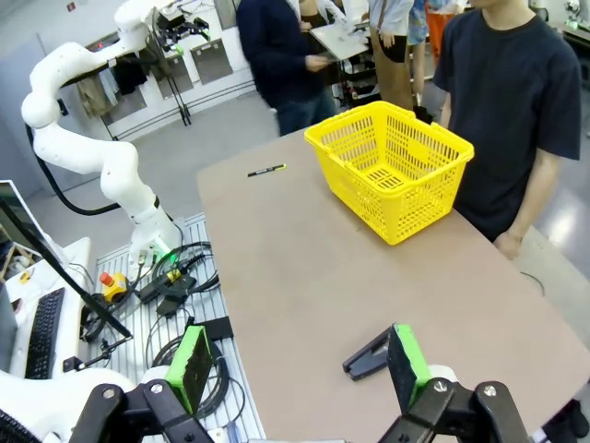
Q: Determine whether pixel (320, 421) is located at a distance greater than 39 centimetres from the camera. (Y/N)
A: Y
Q: Pixel (87, 359): less than 210 centimetres from camera? (Y/N)
A: Y
Q: Which sits in front relative to the camera, pixel (13, 126) or pixel (127, 29)?
A: pixel (127, 29)
Q: Pixel (336, 238) and pixel (57, 219): which of them is farther from the lens?
A: pixel (57, 219)
Q: Estimate the distance from the camera to pixel (477, 310). Spell it out.
A: fifty-seven centimetres
